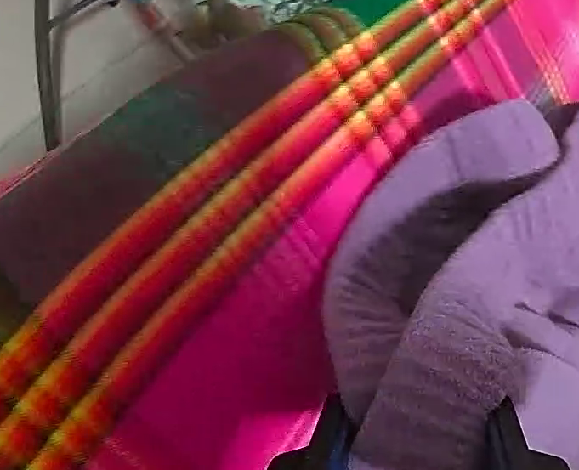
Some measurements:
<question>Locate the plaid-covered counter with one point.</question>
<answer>(105, 336)</answer>
